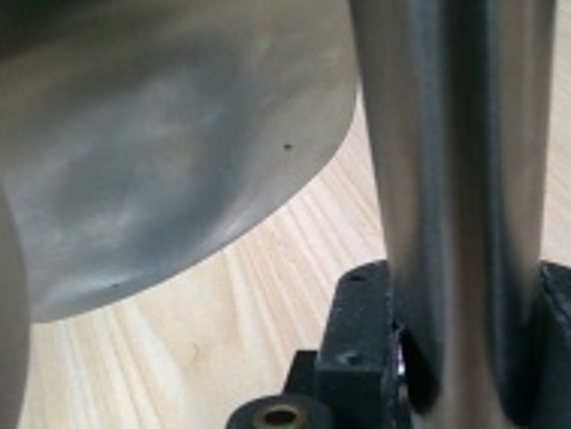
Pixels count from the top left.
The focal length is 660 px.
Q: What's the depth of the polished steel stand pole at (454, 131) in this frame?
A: Roughly 5.5 cm
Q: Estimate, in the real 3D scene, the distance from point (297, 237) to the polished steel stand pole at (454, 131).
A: Roughly 20.9 cm
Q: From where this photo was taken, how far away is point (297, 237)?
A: Roughly 26.4 cm
